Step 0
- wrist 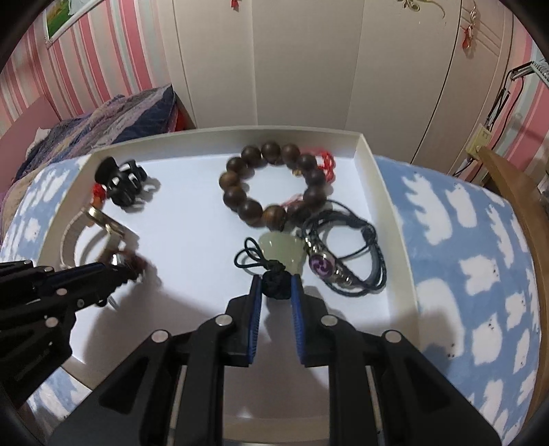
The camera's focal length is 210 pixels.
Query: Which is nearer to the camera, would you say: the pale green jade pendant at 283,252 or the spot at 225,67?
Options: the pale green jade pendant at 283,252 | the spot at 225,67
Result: the pale green jade pendant at 283,252
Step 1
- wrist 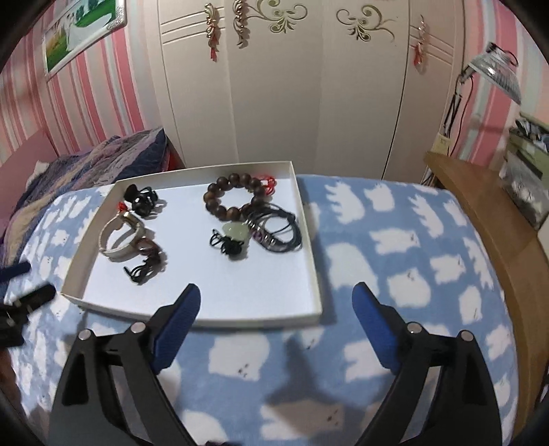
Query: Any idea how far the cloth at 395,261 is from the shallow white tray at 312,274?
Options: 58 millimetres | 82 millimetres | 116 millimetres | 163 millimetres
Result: 116 millimetres
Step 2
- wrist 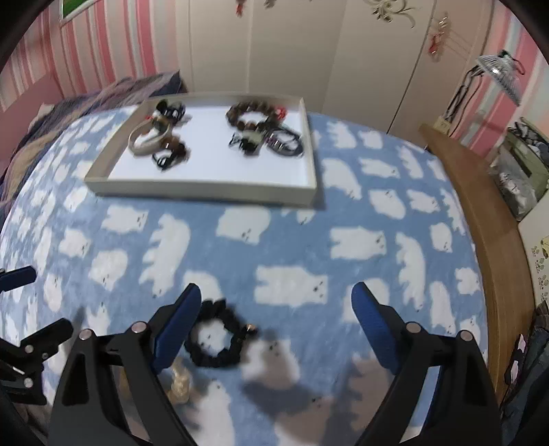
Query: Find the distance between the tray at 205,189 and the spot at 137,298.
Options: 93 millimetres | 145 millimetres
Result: 145 millimetres
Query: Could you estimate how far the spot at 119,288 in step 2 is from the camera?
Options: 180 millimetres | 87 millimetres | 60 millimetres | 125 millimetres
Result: 180 millimetres
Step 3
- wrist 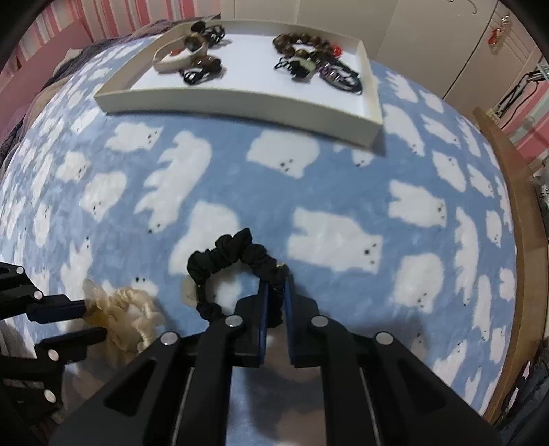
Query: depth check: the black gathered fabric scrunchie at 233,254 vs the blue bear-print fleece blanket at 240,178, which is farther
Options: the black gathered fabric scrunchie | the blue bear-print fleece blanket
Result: the blue bear-print fleece blanket
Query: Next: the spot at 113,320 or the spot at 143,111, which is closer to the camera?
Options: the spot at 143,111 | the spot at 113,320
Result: the spot at 113,320
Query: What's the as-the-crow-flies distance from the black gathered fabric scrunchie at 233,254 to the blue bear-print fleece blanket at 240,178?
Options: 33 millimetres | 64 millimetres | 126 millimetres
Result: 64 millimetres
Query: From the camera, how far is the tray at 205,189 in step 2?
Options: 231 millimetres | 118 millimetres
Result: 231 millimetres
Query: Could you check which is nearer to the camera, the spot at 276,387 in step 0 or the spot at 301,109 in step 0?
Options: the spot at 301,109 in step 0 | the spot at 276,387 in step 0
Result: the spot at 276,387 in step 0
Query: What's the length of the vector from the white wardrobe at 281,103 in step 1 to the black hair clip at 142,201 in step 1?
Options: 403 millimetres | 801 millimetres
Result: 801 millimetres
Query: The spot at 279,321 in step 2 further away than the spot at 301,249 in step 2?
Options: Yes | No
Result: No
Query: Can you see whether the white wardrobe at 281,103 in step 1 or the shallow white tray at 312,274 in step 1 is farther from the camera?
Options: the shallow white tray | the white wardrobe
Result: the white wardrobe
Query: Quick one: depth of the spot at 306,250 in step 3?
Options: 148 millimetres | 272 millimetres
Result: 148 millimetres
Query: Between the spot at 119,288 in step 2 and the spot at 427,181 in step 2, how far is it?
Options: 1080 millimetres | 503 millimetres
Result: 503 millimetres
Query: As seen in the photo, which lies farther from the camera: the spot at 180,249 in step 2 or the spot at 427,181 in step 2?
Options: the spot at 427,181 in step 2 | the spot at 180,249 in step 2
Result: the spot at 427,181 in step 2
